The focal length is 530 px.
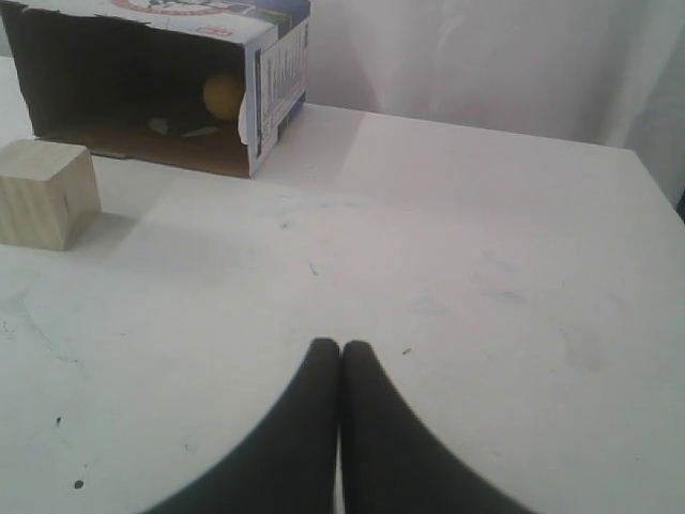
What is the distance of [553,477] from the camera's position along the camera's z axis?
0.951ft

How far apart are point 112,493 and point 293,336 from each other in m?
0.141

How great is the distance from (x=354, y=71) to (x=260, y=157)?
0.261 meters

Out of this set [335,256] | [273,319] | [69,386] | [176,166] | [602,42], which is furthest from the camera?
[602,42]

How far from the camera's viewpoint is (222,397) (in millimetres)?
318

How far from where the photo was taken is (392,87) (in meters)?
0.756

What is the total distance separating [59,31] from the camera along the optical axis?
0.555 m

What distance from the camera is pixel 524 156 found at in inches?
25.54

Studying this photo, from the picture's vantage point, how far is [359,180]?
568 mm

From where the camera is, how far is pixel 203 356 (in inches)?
13.56

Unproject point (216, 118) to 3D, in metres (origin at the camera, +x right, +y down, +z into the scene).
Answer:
(-0.156, -0.145, 0.662)

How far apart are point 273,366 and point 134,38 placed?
1.658ft

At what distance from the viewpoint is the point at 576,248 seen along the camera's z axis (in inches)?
19.00

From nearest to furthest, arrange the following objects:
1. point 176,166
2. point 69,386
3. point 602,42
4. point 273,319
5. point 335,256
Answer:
point 69,386
point 273,319
point 335,256
point 176,166
point 602,42

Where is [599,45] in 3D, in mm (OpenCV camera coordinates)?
(332, -242, 683)

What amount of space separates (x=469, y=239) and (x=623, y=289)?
0.426ft

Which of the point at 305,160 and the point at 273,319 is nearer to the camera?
the point at 273,319

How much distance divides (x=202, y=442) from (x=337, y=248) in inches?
8.14

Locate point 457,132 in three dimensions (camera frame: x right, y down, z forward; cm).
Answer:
(15.4, -13.5, 70.2)

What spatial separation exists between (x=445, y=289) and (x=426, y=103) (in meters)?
0.412

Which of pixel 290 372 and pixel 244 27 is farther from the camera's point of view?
pixel 244 27

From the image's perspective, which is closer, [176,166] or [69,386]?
[69,386]

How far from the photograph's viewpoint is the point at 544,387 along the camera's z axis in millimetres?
343
